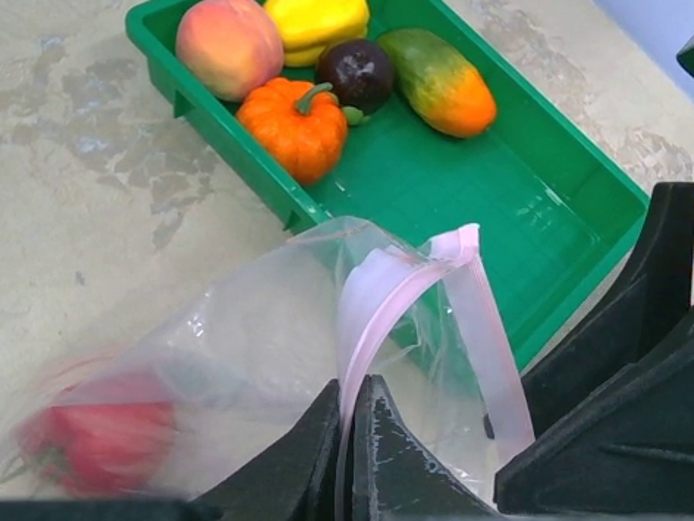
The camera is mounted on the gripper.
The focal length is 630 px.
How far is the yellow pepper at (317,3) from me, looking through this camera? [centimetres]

51.1 centimetres

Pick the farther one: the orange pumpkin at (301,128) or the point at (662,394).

the orange pumpkin at (301,128)

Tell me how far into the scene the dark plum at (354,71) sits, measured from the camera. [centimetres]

49.5 centimetres

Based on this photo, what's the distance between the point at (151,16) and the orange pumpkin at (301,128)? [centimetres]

13.5 centimetres

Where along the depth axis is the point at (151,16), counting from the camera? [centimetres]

46.6 centimetres

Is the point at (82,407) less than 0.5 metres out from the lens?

yes

